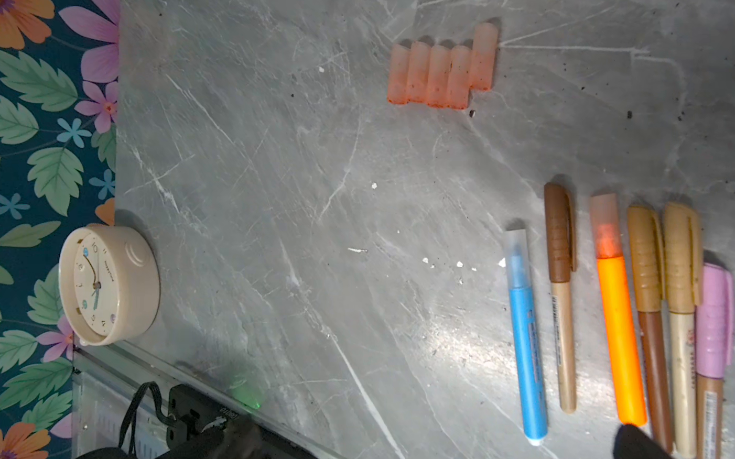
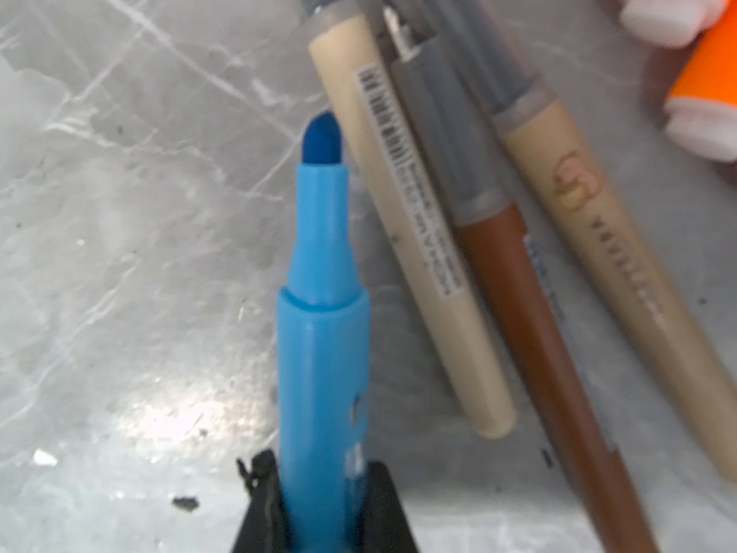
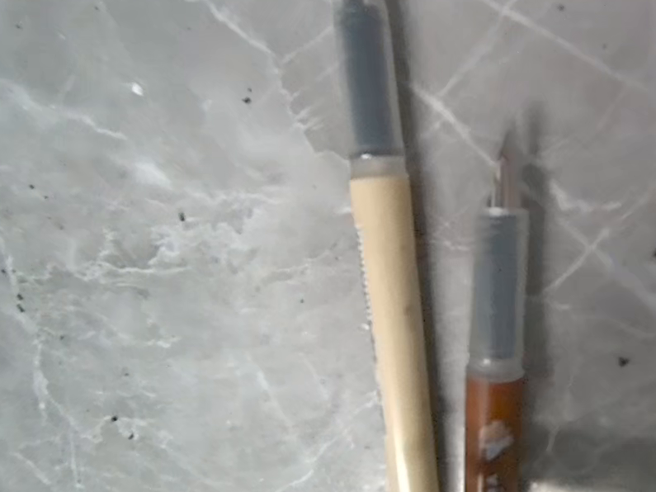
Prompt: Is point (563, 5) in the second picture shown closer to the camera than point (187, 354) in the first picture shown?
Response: Yes

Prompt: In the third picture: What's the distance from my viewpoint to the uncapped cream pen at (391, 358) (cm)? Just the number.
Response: 12.0

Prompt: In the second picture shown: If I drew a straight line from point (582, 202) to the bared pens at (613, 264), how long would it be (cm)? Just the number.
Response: 1.2

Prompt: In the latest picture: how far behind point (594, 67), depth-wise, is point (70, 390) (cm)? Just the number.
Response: 9.2

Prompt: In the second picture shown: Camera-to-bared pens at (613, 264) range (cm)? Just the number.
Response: 9.2

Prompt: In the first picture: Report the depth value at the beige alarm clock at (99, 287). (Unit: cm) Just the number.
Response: 43.8

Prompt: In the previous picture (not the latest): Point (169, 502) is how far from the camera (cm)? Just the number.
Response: 11.6

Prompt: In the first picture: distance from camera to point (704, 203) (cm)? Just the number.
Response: 16.8

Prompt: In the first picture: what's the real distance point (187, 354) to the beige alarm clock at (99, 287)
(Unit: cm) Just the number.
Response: 11.6

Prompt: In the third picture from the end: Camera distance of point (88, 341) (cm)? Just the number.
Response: 45.0

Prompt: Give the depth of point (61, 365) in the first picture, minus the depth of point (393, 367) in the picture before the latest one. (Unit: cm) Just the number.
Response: 43.5

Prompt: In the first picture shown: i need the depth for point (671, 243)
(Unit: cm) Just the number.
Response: 16.9

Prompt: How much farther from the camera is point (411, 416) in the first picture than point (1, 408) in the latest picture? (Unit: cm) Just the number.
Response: 6.5

